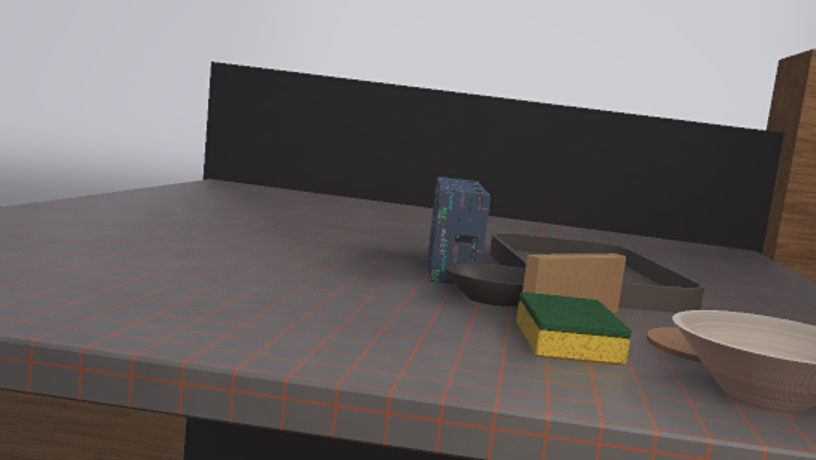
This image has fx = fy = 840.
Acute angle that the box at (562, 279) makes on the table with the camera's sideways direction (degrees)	37°
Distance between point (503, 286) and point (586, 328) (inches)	5.3 inches
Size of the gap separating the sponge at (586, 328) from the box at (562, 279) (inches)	0.4 inches
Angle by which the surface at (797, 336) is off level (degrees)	48°
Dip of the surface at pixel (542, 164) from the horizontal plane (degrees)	90°
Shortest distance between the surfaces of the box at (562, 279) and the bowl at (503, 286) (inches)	0.4 inches
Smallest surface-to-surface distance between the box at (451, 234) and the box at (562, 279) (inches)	3.9 inches
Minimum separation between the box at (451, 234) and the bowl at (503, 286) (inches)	0.2 inches
